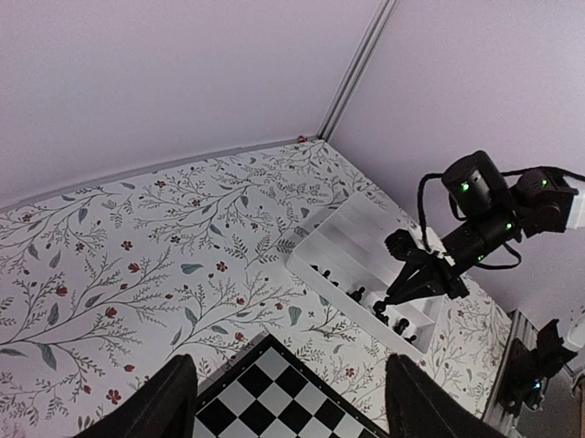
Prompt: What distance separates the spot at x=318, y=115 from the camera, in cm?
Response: I'd say 83.5 cm.

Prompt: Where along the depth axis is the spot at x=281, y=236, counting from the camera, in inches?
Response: 20.8 in.

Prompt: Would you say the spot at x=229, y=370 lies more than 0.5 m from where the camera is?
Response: no

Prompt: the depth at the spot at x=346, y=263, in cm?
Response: I'd estimate 51.4 cm.

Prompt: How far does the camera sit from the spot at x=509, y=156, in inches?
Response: It's roughly 22.5 in from the lens.

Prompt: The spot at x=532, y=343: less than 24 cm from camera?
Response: no

